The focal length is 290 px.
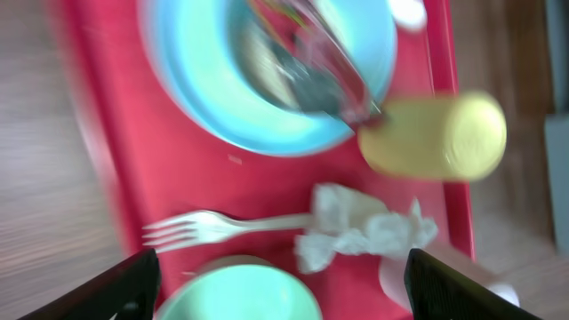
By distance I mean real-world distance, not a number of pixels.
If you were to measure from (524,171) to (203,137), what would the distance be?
34.7cm

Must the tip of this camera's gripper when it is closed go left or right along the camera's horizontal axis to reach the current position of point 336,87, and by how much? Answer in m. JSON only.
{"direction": "right", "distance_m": 0.032}

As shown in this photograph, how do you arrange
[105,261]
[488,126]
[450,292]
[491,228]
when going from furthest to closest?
[491,228] > [105,261] > [488,126] > [450,292]

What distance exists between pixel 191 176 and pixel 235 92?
74 mm

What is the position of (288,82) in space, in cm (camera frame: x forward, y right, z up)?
(18.7, 0.2, 5.1)

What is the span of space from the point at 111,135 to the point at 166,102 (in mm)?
45

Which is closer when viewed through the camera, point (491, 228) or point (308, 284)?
point (308, 284)

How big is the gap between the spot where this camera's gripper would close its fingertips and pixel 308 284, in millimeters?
183

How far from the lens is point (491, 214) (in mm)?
313

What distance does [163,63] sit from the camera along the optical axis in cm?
20.3

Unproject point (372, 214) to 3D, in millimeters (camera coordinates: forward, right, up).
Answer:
(217, 66, -40)

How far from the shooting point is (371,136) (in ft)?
0.792

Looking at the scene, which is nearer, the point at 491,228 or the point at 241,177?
the point at 241,177

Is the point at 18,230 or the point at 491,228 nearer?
the point at 18,230

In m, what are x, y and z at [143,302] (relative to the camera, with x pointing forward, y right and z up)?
(0.085, -0.042, -0.042)

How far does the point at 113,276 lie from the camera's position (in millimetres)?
72

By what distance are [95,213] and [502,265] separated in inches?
16.17

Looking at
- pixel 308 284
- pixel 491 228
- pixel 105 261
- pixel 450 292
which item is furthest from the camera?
pixel 491 228

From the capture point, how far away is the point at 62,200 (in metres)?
0.205

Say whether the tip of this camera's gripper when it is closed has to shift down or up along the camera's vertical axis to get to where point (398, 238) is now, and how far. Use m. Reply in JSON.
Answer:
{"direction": "down", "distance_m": 0.024}

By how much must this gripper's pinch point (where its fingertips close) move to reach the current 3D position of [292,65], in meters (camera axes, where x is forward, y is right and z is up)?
(0.086, 0.005, 0.094)

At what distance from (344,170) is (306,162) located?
3.7 centimetres

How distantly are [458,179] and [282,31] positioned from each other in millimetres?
152

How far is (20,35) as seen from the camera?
0.624 ft

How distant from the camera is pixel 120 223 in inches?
7.99

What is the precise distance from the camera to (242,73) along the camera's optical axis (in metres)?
0.216

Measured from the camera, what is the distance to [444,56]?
0.857ft
